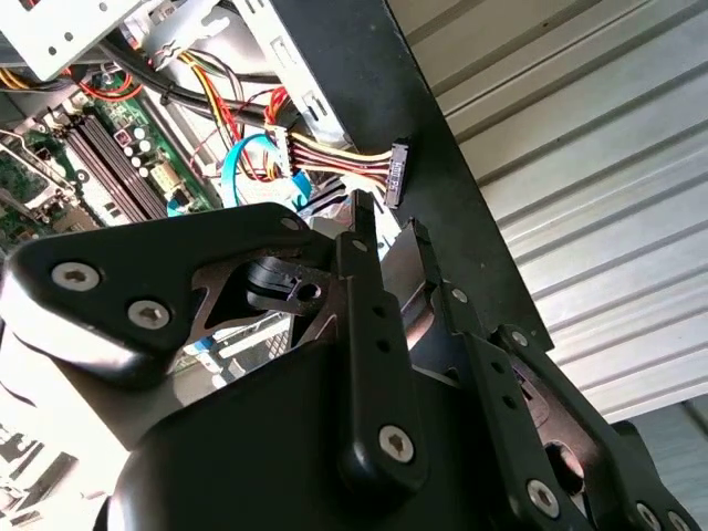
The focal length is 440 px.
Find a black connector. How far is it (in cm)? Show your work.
Pixel: (399, 149)
Opposite edges: (392, 207), (401, 140)
Size in pixels = √((401 − 392)² + (207 − 140)²) = 68 px
True size ≈ 2.5 cm
Distance from the camera = focal length × true size ÷ size in pixels = 440 × 2.5 ÷ 68 = 16.2 cm
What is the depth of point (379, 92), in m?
0.163
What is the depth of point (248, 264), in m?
0.107
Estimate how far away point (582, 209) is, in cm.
35.3
